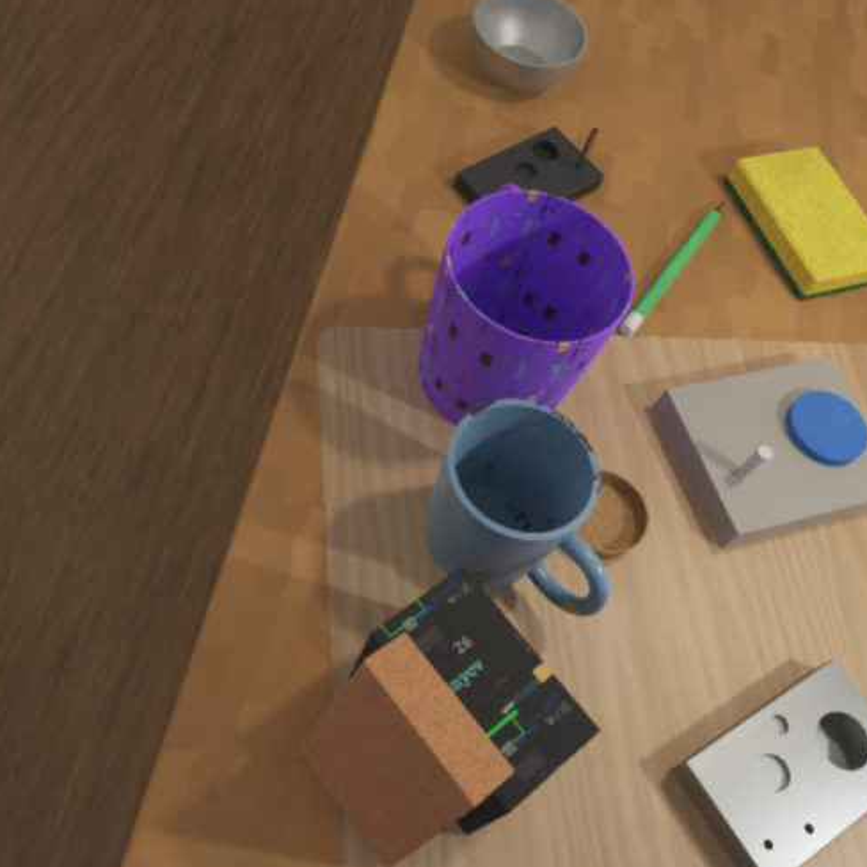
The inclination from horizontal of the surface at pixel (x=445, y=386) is 86°.
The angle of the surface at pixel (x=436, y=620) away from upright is 90°.
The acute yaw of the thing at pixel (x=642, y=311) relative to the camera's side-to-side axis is 55°.
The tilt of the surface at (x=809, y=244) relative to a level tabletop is 1°.
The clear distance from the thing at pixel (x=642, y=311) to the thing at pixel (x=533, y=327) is 5 cm.
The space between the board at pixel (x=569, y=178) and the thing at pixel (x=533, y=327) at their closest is 4 cm.
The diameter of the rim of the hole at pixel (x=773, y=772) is 2 cm.
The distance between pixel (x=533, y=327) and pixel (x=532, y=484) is 12 cm.
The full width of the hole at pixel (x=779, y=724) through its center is 1 cm.
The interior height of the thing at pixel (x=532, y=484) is 8 cm.
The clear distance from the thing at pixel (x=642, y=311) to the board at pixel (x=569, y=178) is 7 cm.
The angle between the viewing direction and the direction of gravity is 32°.
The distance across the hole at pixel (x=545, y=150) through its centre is 2 cm.
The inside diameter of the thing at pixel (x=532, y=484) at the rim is 7 cm.
